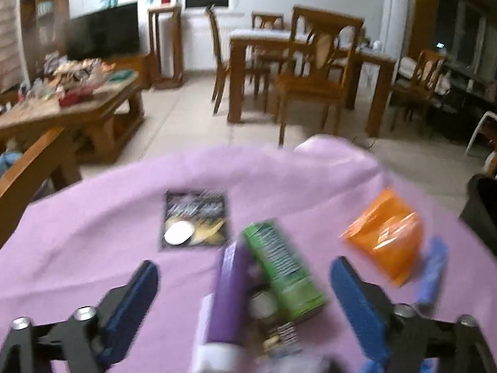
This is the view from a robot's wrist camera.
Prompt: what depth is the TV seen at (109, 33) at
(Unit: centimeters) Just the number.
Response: 240.4

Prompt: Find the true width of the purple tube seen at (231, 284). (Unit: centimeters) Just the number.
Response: 2.0

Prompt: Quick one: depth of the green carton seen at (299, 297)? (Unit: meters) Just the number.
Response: 0.141

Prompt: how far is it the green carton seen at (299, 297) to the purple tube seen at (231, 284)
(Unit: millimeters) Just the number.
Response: 43

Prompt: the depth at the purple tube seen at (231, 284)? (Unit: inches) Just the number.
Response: 5.9

